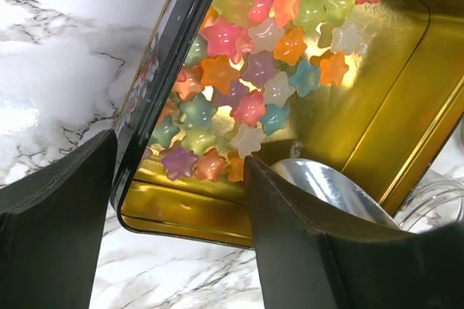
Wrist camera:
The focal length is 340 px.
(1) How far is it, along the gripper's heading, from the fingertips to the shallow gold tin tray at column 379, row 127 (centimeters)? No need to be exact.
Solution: The shallow gold tin tray is 6 cm ahead.
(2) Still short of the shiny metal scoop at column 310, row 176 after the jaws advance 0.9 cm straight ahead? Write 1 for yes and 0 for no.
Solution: 1
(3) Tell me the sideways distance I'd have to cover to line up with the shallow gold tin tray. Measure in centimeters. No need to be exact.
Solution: Around 14 cm to the right.
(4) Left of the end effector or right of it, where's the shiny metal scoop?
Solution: My answer: right.
